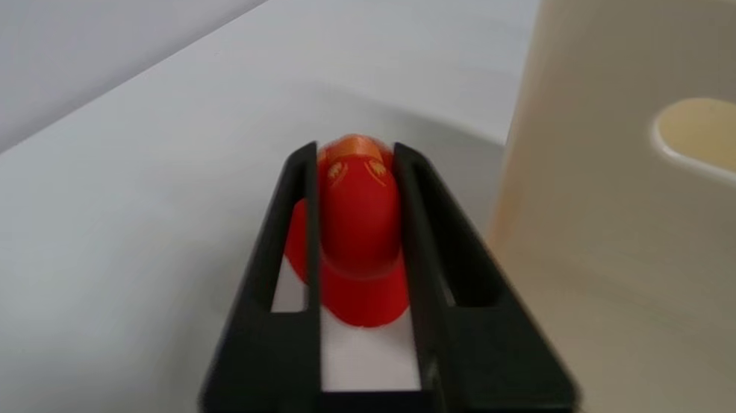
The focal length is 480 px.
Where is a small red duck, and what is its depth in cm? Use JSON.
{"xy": [357, 227], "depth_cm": 11.5}
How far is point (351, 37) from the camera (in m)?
0.348
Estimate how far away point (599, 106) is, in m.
0.091
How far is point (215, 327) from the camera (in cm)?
17.5
